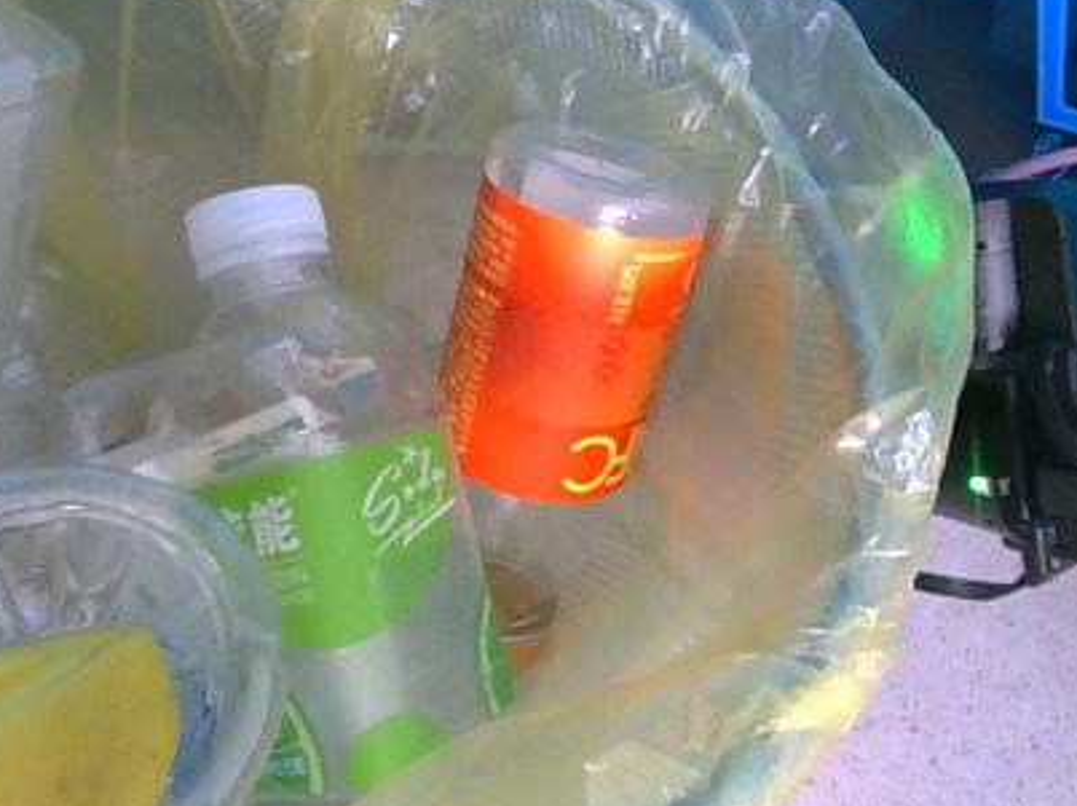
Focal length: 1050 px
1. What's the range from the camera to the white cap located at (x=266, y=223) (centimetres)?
25.0 cm
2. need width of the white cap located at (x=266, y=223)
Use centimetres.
1.7 cm
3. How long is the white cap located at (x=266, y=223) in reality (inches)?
1.3 in
